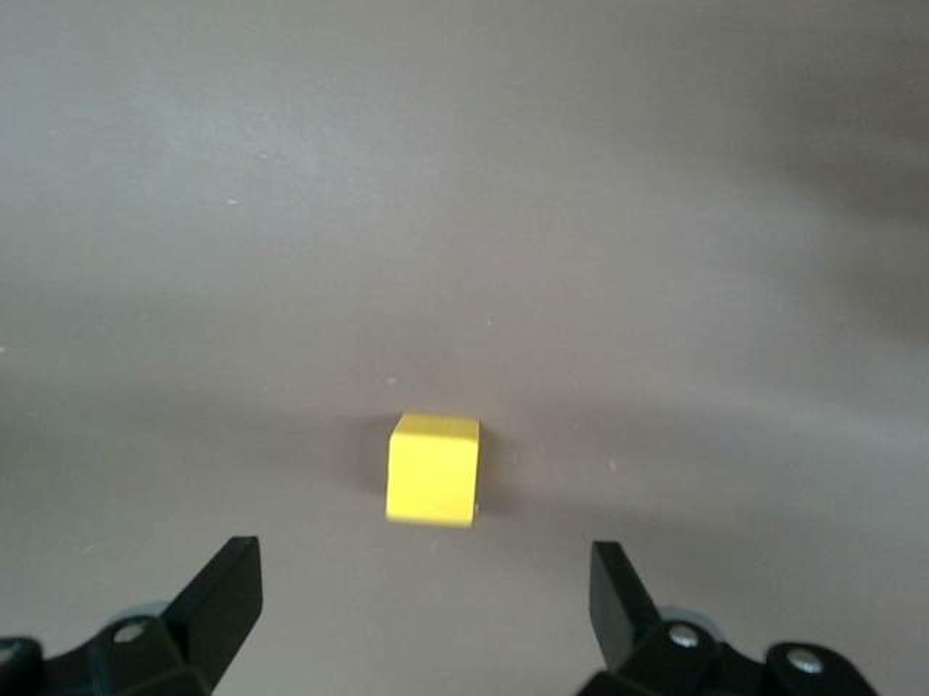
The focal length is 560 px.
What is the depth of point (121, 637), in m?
0.103
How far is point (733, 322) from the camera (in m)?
0.344
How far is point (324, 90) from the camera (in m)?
0.339
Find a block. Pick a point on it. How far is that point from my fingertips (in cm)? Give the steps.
Where the fingertips would meet: pixel (431, 554), depth: about 16.4 cm
Block: pixel (433, 448), depth: about 31.2 cm
Forward = object depth - fingertip depth = 31.2 - 16.4 = 14.8 cm
Right of the fingertips: about -0.9 cm
Down from the fingertips: about -0.5 cm
Straight-line distance = sqrt(forward^2 + right^2 + down^2) = sqrt(14.8^2 + (-0.9)^2 + (-0.5)^2) = 14.8 cm
